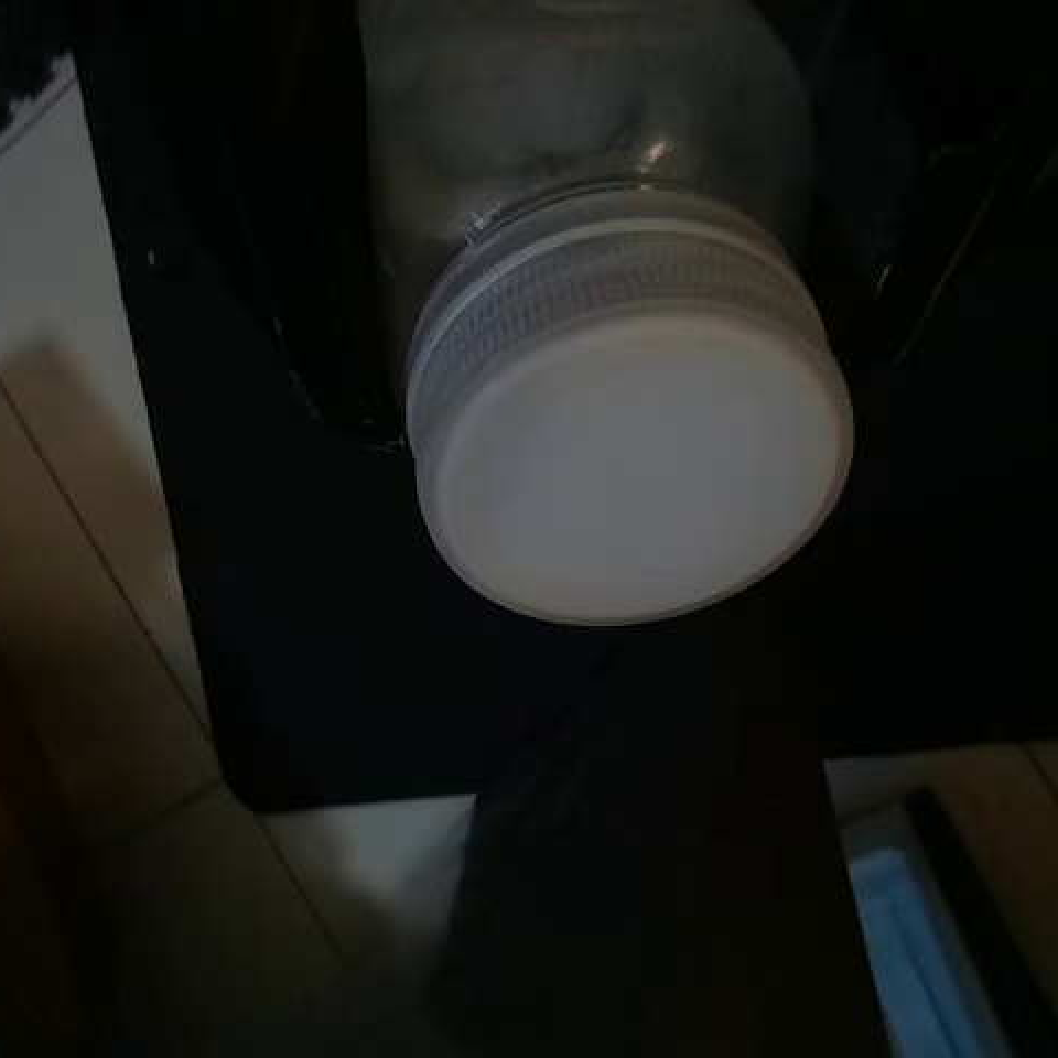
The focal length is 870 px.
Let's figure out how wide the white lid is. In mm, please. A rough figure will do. 32
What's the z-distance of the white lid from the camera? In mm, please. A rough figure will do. 64
